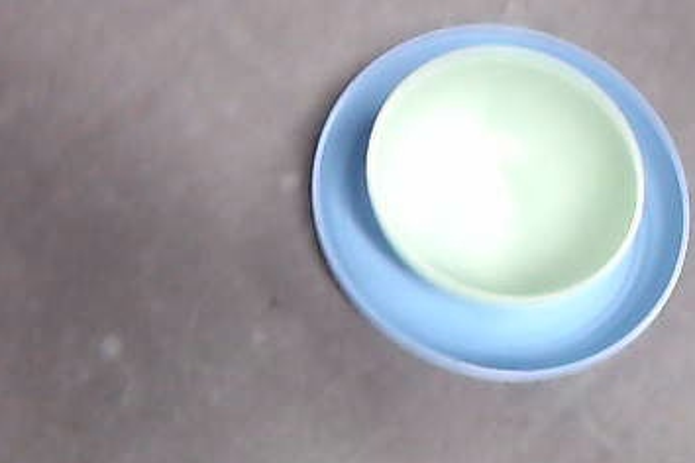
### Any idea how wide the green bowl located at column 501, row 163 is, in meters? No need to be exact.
The green bowl located at column 501, row 163: about 0.14 m.

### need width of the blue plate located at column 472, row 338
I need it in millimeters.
Roughly 201 mm.

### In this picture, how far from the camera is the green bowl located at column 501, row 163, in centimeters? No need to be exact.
49 cm, roughly.

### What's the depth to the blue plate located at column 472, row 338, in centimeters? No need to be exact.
The depth is 46 cm.

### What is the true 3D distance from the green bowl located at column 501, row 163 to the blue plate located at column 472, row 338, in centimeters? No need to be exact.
Around 10 cm, point to point.

